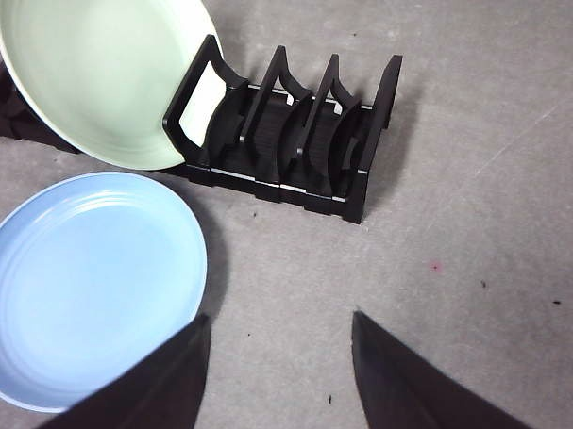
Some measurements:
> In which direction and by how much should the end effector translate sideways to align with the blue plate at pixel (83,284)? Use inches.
left by 6.5 inches
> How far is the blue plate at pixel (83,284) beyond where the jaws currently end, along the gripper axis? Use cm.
21.5 centimeters
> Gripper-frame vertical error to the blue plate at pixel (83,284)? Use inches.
down by 4.2 inches
